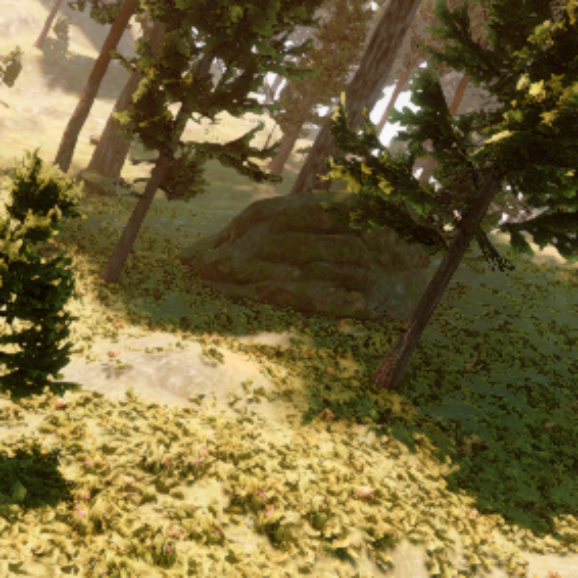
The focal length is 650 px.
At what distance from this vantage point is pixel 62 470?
12.9m

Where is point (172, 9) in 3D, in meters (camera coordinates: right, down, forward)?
(-4.62, -10.97, 24.78)

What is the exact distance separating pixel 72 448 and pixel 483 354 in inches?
634

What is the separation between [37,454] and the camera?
1304cm

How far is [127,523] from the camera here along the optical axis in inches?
454

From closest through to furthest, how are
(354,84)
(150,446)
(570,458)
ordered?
1. (150,446)
2. (570,458)
3. (354,84)

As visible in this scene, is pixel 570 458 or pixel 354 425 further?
pixel 570 458

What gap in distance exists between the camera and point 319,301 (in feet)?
89.2

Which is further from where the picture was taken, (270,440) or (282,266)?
(282,266)

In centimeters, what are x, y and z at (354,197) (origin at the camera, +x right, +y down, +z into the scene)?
(254, -381, 2719)

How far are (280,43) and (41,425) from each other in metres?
18.9

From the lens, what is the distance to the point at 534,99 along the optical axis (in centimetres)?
1549

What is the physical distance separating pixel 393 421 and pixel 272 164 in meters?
37.1

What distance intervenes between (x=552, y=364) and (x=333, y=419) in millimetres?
11146

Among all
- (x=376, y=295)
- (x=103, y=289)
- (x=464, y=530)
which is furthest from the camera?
(x=376, y=295)

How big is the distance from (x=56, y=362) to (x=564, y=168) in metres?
12.0

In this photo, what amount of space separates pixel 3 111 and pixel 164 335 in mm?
28697

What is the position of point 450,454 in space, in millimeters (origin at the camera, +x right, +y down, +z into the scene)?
(4124, 4316, 18022)

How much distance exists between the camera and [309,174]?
97.5 feet

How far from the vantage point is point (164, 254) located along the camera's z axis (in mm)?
32665

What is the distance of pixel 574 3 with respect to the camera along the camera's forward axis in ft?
51.6

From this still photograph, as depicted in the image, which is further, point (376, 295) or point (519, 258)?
point (519, 258)

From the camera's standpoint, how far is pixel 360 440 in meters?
17.3
